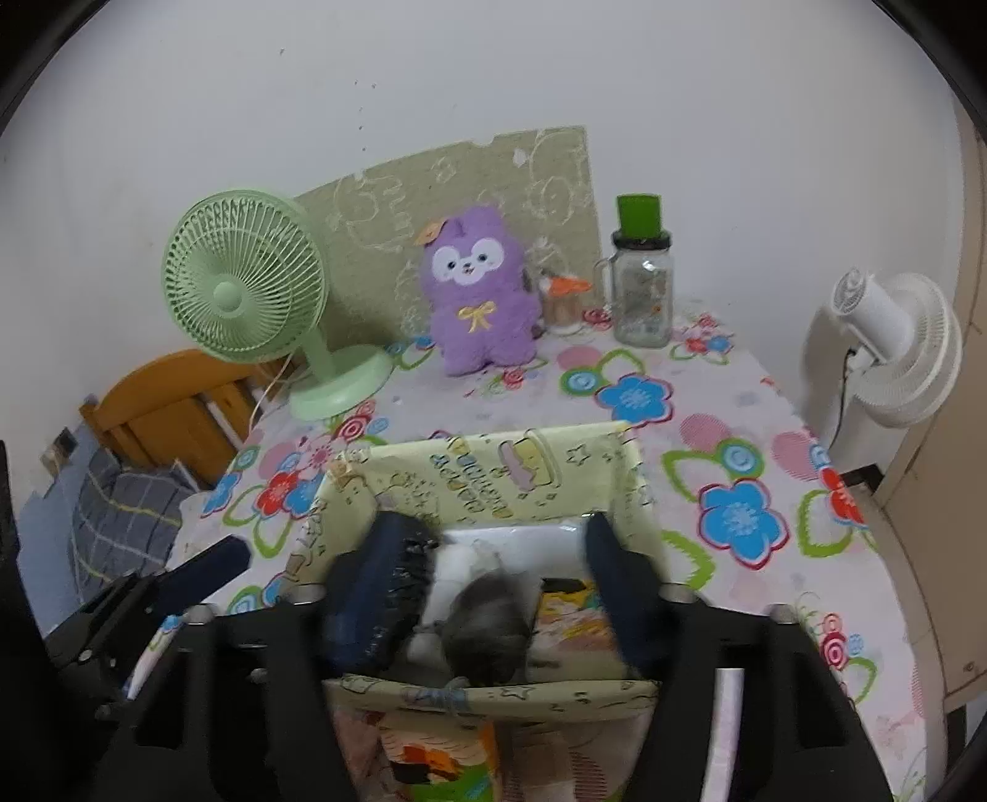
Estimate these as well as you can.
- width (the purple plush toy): 12.3 cm
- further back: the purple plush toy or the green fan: The purple plush toy
